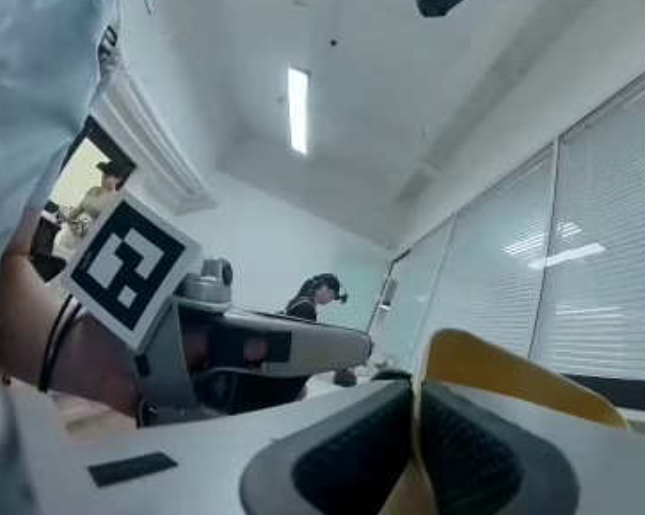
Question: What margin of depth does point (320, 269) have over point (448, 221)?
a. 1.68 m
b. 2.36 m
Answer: a

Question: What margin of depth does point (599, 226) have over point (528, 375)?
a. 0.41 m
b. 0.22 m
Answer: a

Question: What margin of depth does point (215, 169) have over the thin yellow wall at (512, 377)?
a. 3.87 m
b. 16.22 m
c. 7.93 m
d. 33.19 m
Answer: a

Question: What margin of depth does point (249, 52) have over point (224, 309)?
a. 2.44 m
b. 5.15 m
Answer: a

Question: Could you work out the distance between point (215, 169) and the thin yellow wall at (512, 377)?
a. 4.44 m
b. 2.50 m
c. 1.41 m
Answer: a

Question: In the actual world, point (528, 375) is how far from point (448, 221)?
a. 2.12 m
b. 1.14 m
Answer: a

